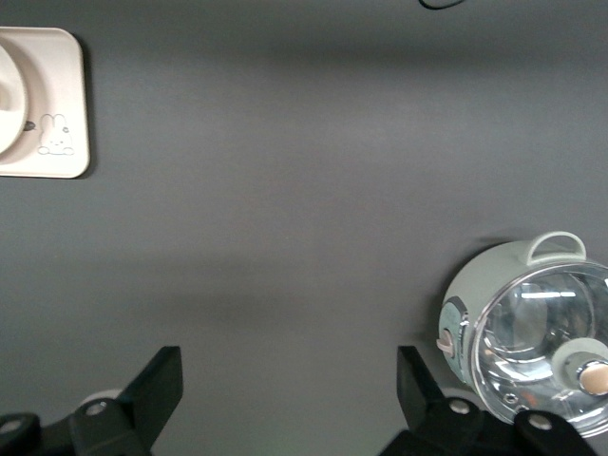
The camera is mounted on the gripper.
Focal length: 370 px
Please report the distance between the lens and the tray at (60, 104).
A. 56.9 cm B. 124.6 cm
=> A
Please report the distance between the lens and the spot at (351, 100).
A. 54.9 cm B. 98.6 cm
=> A
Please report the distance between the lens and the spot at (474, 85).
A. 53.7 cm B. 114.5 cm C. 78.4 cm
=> A
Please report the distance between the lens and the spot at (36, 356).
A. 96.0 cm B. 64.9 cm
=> B
